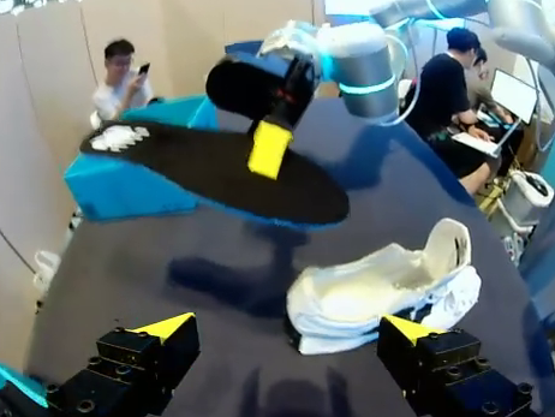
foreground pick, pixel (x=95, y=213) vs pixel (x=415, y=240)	pixel (x=415, y=240)
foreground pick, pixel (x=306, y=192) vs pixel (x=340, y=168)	pixel (x=306, y=192)
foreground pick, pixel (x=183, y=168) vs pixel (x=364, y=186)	pixel (x=183, y=168)
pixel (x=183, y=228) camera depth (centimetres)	46.7
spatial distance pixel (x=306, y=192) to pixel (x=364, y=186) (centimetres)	37.8
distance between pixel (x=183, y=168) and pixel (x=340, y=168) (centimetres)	47.6
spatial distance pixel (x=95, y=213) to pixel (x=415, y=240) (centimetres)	68.1
